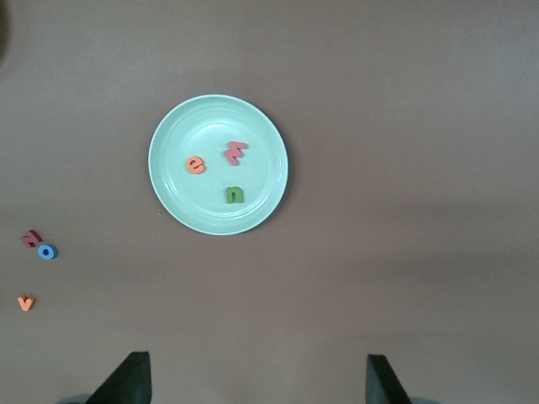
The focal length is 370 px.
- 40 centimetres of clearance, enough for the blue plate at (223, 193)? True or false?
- true
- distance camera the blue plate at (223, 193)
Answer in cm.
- about 55.3 centimetres
